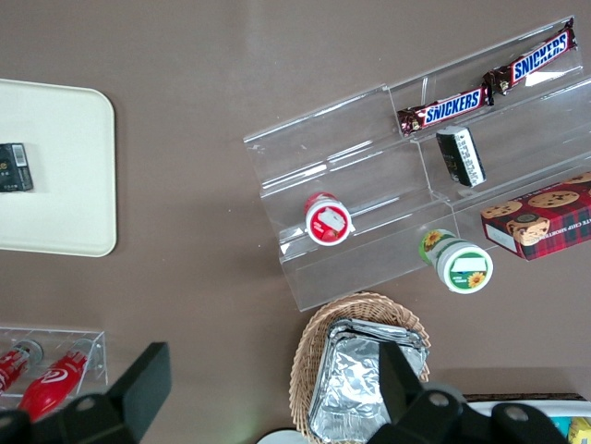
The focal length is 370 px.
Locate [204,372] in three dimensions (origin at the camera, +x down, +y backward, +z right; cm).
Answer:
(27.4, -65.9, -17.3)

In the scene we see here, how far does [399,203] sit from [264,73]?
288mm

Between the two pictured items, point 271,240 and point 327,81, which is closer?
point 327,81

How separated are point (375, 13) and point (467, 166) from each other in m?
0.262

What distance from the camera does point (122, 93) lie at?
1.789ft

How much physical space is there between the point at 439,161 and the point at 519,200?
16.2cm

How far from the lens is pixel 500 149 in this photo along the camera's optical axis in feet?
1.875

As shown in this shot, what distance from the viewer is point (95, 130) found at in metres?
0.557

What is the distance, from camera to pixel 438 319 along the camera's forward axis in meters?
0.643

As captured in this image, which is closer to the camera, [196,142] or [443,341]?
[196,142]

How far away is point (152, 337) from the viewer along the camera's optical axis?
0.643 metres

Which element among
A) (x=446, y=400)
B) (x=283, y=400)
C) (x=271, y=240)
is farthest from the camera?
(x=283, y=400)

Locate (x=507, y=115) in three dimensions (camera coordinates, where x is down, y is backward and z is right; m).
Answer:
(-0.158, -0.561, 0.313)

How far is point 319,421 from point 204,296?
0.273 metres

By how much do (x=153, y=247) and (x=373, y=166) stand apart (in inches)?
14.96

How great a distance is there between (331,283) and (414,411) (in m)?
0.400

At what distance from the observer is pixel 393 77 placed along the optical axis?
545 millimetres

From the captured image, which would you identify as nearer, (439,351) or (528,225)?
(528,225)

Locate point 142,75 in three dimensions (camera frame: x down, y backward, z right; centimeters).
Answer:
(-21.0, -53.9, -23.2)

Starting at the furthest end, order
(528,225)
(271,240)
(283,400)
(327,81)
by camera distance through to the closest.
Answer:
1. (283,400)
2. (271,240)
3. (327,81)
4. (528,225)

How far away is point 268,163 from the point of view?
0.570 metres

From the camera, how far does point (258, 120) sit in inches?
21.87

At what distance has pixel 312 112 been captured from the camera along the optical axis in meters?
0.550
